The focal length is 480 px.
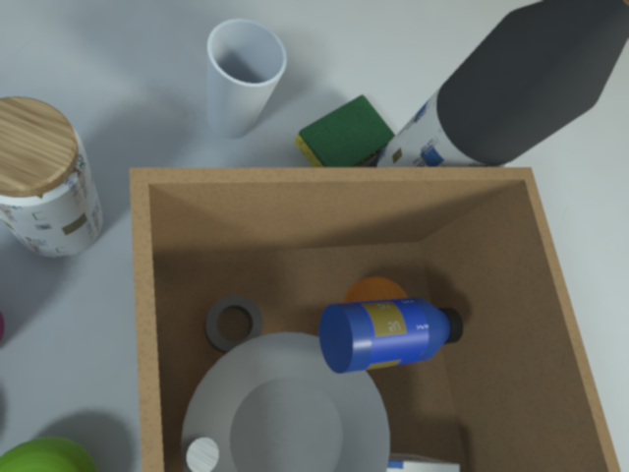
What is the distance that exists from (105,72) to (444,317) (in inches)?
15.78

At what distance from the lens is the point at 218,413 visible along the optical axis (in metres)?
0.362

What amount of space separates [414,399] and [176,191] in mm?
313

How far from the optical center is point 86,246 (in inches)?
16.33

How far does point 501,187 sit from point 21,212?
0.351 m

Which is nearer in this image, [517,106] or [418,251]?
[517,106]

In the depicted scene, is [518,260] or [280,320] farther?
[280,320]

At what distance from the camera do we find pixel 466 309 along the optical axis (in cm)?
45.2

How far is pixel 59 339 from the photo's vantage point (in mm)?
394

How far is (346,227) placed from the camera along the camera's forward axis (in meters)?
0.431

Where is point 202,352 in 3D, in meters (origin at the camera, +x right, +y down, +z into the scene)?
(-0.099, 0.103, 0.422)

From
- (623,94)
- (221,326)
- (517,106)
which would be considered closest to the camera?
(517,106)

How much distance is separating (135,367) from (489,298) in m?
0.312

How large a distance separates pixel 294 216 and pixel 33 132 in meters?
0.186

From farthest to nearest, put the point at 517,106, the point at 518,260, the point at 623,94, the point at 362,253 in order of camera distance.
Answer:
the point at 623,94 > the point at 362,253 > the point at 518,260 > the point at 517,106

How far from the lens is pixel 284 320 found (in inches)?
17.85

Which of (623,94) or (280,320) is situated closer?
(280,320)

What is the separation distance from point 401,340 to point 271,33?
0.930 feet

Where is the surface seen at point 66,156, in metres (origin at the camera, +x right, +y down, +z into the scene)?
(-0.154, -0.049, 0.296)

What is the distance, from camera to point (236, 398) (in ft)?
1.214

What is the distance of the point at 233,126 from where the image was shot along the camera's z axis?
0.469 m

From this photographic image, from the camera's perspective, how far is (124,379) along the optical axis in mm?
400

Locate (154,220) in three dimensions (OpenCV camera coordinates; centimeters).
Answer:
(-11.5, -1.1, 34.4)
